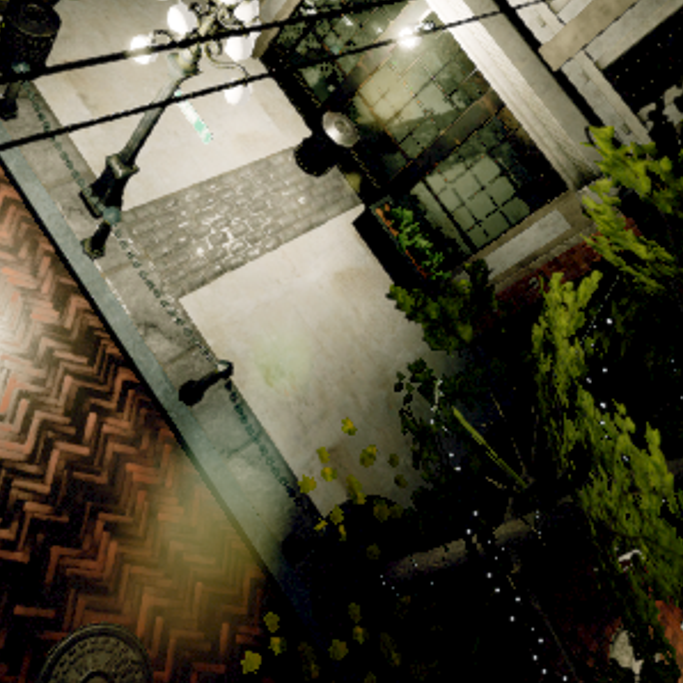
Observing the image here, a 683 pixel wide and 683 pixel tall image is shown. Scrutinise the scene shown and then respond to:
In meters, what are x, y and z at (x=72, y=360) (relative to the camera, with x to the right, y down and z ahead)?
(-2.86, 0.17, 7.92)

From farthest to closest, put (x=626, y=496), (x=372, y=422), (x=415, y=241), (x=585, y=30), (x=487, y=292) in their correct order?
(x=415, y=241) > (x=372, y=422) > (x=585, y=30) > (x=487, y=292) > (x=626, y=496)

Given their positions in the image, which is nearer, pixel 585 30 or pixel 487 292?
pixel 487 292

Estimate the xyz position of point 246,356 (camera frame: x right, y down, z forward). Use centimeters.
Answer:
(-114, 14, 896)

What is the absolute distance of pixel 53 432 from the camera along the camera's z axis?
757 cm

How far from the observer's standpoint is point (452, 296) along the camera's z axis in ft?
18.2

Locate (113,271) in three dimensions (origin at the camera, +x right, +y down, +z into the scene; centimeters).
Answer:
(-262, -83, 839)

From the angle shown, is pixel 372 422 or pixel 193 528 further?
pixel 372 422

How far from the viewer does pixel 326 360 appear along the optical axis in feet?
31.5

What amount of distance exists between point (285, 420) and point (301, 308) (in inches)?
61.3

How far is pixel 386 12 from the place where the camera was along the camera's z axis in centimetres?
937

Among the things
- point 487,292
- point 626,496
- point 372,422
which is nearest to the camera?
point 626,496

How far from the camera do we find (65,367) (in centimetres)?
785

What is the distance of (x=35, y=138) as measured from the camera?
2.83 meters

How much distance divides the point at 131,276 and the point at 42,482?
2418 mm

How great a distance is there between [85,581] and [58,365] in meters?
2.11

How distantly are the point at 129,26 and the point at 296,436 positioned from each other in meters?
6.17

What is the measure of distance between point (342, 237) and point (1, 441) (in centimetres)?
528

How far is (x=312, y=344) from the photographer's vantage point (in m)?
9.57

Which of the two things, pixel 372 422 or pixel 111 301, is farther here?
pixel 372 422

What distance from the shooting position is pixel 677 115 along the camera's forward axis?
7810 millimetres

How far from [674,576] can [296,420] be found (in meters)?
5.14

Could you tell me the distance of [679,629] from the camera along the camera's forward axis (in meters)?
11.3
